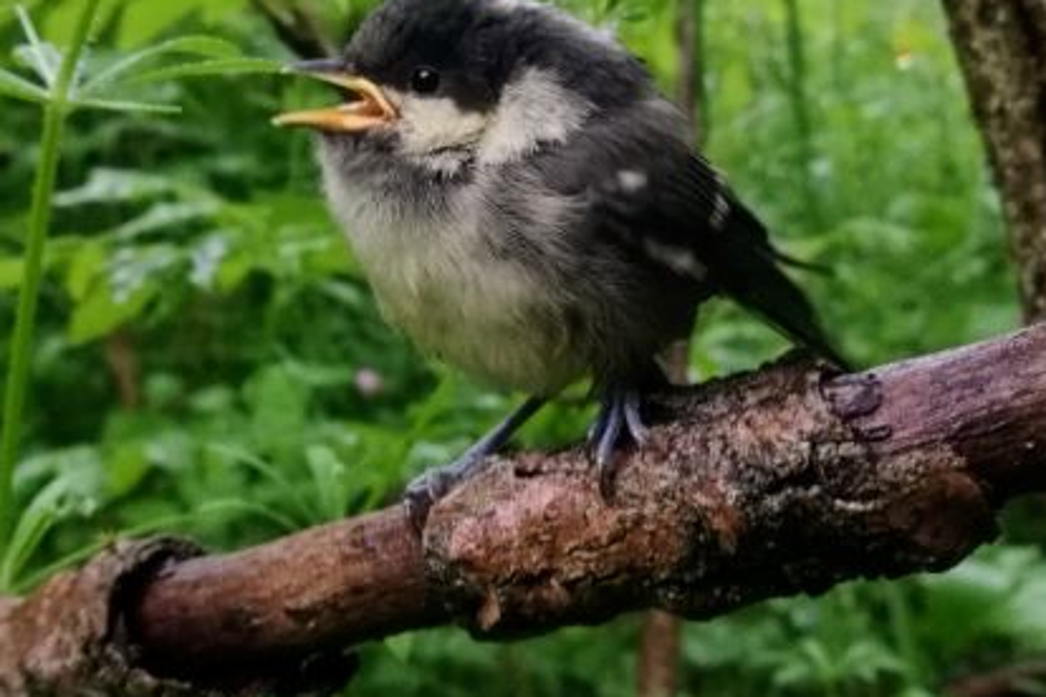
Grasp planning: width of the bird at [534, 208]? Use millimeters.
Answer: 53 mm
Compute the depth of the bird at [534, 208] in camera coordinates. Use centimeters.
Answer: 36.0 cm.
